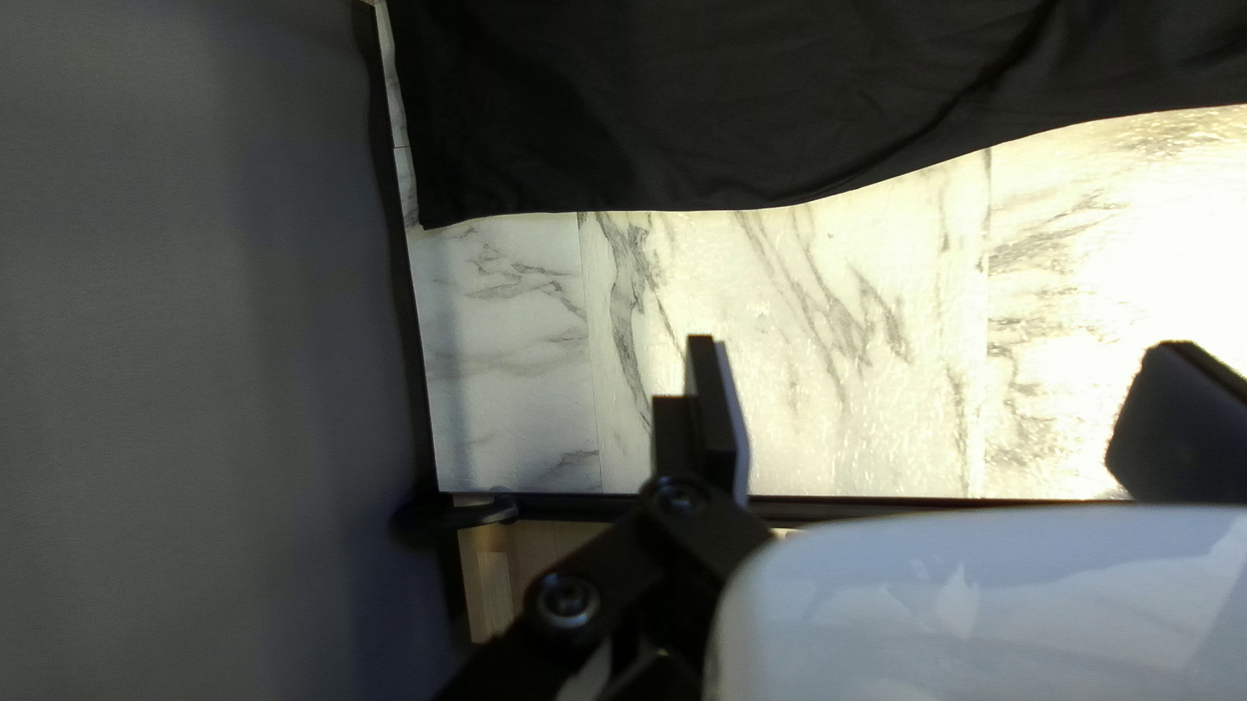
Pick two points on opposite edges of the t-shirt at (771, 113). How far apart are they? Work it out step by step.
Real span ≈ 53.9 cm
Endpoints: (407, 113), (1142, 113)
Span in pixels = 1142 - 407 = 735 px
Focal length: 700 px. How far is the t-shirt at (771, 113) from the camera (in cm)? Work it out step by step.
Distance from the camera = focal length · real span / span in pixels = 700 · 53.9 / 735 = 51.3 cm
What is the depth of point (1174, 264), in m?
0.48
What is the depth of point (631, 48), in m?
0.53
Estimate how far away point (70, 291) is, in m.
0.36
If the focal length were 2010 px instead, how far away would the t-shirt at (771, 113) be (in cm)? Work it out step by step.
Distance from the camera = focal length · real span / span in pixels = 2010 · 53.9 / 735 = 147.4 cm
